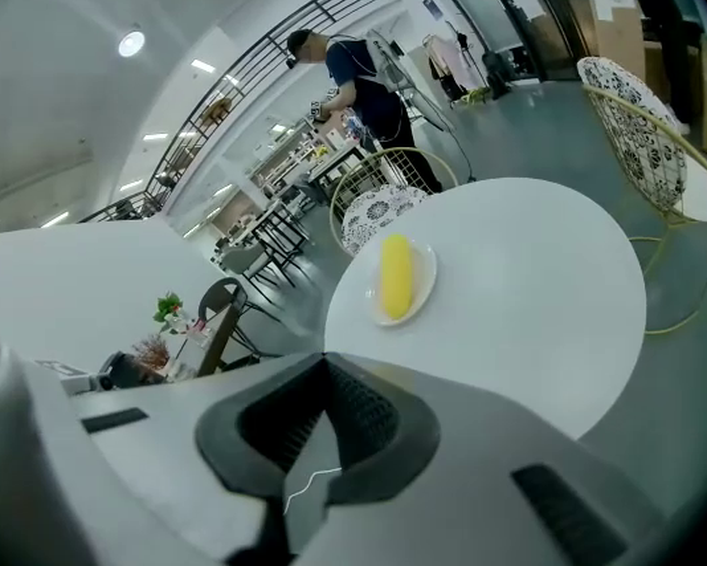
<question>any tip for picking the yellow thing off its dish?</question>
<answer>Grip it across its narrow middle with light force, and avoid pushing down on the dish.</answer>
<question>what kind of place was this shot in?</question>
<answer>It's a bright, open indoor space with tables and chairs, a grey floor and a railed upper level.</answer>
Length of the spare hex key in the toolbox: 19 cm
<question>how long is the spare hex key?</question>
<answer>The spare hex key is 19 cm long.</answer>
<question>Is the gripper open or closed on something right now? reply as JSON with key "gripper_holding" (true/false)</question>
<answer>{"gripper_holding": false}</answer>
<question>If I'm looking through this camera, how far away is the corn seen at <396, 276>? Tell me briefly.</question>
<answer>Around 0.32 metres.</answer>
